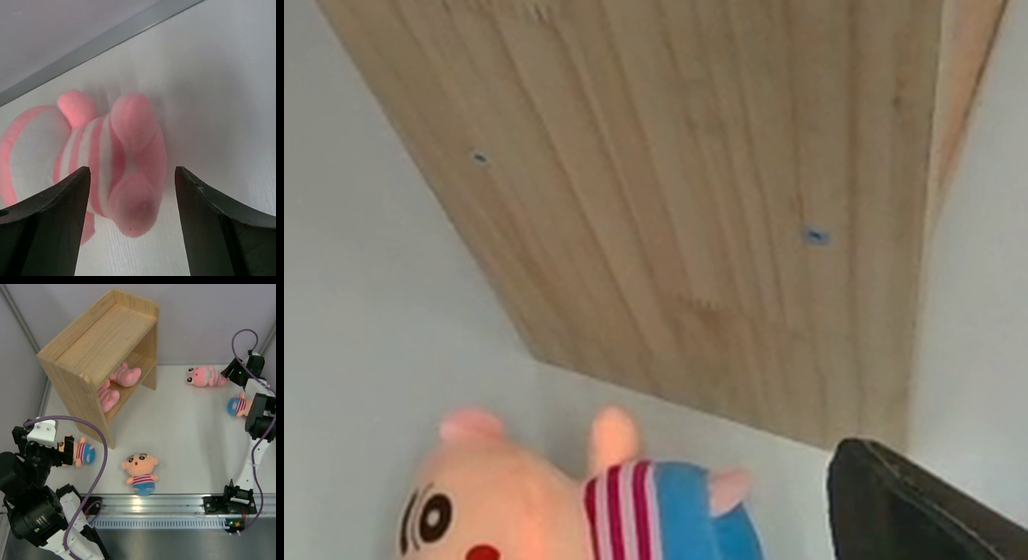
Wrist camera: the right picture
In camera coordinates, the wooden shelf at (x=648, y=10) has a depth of 0.310 m.
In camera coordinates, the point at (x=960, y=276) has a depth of 0.598 m.
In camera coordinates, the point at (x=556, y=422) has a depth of 0.595 m.
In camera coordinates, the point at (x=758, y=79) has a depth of 0.319 m.
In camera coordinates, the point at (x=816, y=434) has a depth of 0.552 m.
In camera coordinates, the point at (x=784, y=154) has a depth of 0.348 m.
